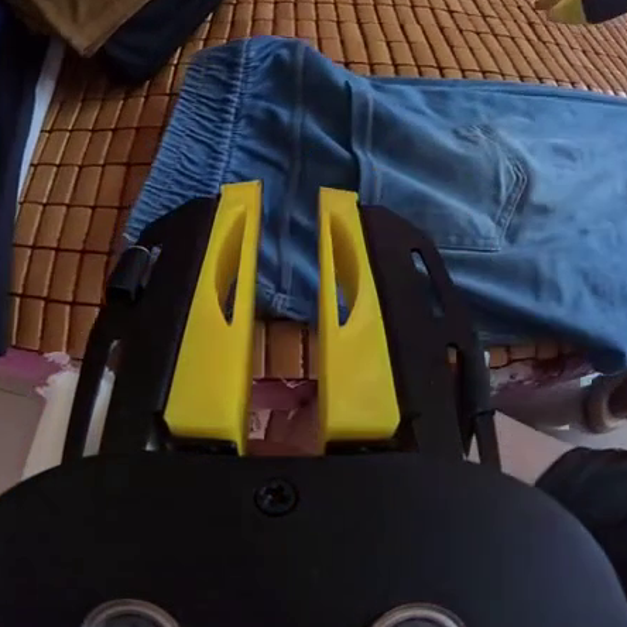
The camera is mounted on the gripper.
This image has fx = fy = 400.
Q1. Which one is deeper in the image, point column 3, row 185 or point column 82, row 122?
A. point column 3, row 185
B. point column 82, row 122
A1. B

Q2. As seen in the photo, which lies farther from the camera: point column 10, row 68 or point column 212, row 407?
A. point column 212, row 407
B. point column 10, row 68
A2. B

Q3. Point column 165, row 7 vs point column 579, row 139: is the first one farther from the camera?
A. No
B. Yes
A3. A

